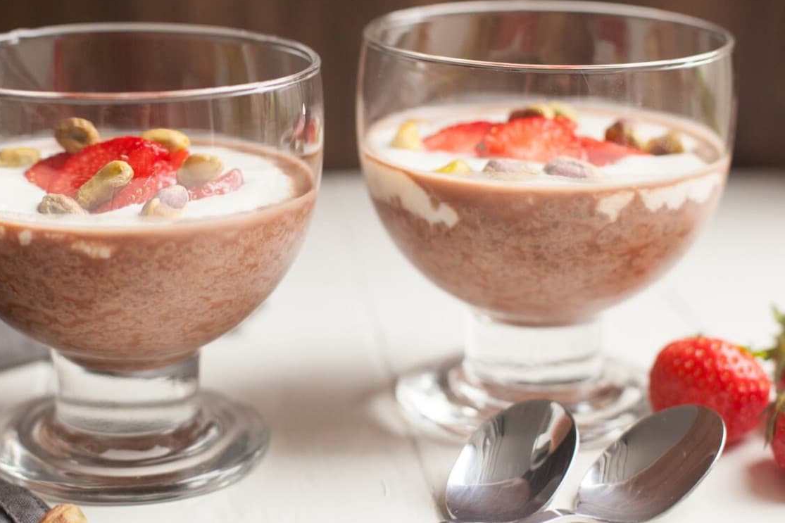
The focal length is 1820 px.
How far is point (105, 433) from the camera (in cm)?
42.8
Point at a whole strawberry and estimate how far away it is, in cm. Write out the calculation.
Position in the image: (711, 381)
Edge pixels: (655, 360), (767, 402)
Apparent size = sqrt((767 - 655)^2 + (402 - 360)^2) = 120 px
Physical size: about 2.8 cm
Depth = focal length * physical size / apparent size = 1820 * 2.8 / 120 = 42.5 cm
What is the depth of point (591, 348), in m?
0.463
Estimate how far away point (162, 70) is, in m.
0.460
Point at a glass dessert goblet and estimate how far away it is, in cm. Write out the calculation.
Position in the image: (124, 232)
Edge pixels: (121, 23), (128, 499)
Apparent size = sqrt((128 - 121)^2 + (499 - 23)^2) = 476 px
Physical size: about 10.7 cm
Depth = focal length * physical size / apparent size = 1820 * 10.7 / 476 = 40.9 cm
